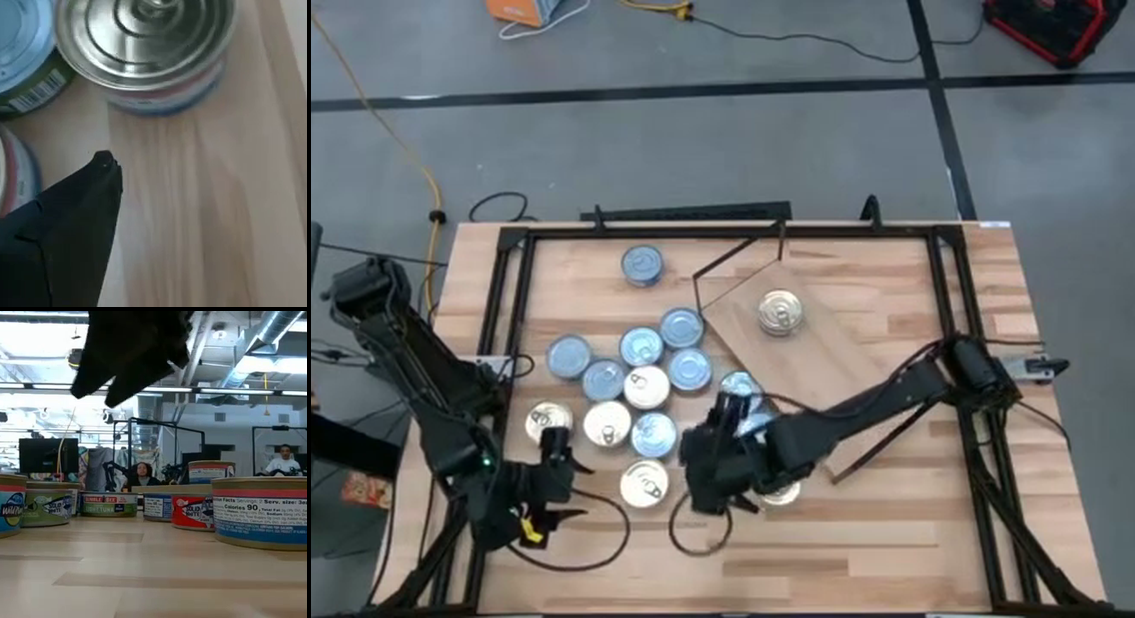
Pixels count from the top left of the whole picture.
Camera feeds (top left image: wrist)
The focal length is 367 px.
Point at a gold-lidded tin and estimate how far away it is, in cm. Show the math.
Location: (146, 19)
Edge pixels: (58, 6), (230, 40)
Apparent size = √((230 - 58)² + (40 - 6)²) = 175 px
Physical size ≈ 8.3 cm
Distance = focal length · physical size / apparent size = 367 · 8.3 / 175 = 17.4 cm
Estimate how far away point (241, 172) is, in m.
0.183
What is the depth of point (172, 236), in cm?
17.5
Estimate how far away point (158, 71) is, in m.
0.160
